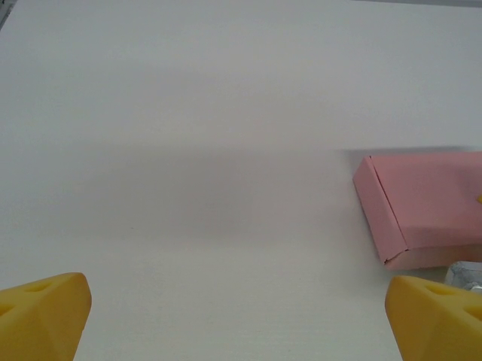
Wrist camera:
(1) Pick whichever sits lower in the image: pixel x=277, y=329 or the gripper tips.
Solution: pixel x=277, y=329
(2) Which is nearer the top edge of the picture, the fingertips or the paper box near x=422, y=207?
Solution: the paper box near x=422, y=207
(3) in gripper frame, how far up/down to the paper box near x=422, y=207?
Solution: down: 0.069 m
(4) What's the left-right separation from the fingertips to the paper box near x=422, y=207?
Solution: right: 0.164 m
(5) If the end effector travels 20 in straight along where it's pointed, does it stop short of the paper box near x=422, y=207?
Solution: no
